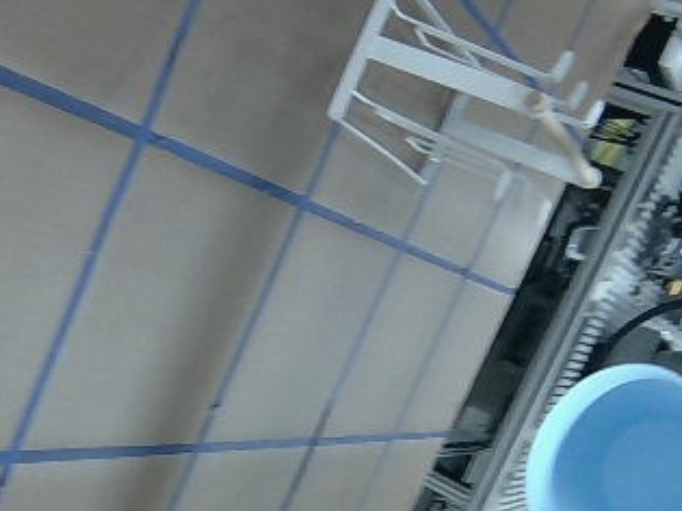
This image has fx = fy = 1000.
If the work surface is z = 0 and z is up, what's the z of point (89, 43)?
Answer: 0.0 cm
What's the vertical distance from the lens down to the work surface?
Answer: 44.1 cm
